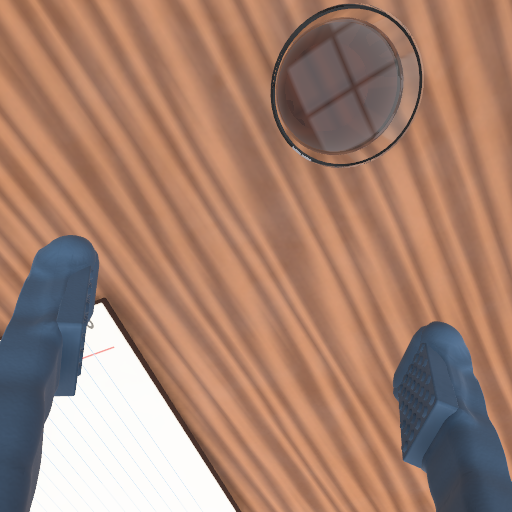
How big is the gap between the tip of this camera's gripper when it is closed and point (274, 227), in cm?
20.1

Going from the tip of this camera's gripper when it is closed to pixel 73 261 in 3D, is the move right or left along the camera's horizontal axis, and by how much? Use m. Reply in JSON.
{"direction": "left", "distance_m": 0.049}

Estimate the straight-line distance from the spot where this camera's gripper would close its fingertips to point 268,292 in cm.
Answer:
22.1

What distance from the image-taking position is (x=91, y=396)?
387 millimetres

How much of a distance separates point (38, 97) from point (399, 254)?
0.300 meters

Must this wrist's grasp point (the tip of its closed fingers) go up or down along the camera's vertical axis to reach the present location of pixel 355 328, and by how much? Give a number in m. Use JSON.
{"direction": "down", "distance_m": 0.046}

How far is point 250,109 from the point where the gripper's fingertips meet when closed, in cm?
20.3

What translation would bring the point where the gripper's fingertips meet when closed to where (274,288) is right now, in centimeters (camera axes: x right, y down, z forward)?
(1.6, 0.8, 21.8)

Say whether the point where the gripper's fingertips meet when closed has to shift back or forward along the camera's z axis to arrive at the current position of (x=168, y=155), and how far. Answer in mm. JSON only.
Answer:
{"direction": "forward", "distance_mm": 173}

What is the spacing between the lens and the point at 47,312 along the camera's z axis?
0.093 m

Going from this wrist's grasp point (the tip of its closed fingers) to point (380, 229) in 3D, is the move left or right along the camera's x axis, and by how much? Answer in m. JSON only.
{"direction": "right", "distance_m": 0.101}

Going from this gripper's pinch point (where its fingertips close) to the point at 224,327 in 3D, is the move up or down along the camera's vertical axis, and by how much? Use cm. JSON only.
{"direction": "down", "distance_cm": 4.5}

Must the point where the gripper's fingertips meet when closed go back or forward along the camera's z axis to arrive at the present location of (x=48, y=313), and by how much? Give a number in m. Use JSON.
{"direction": "back", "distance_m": 0.042}

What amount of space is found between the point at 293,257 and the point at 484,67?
192mm

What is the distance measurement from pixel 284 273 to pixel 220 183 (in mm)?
93

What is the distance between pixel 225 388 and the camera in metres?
0.397

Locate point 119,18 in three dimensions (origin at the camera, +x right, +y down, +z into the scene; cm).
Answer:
(-9.0, -15.7, 27.1)

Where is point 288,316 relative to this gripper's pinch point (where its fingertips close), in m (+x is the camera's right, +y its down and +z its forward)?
(0.029, 0.034, 0.230)

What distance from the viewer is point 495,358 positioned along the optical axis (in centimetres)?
38.2

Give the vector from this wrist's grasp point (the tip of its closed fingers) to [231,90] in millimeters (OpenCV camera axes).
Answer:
(-17, -137, 155)
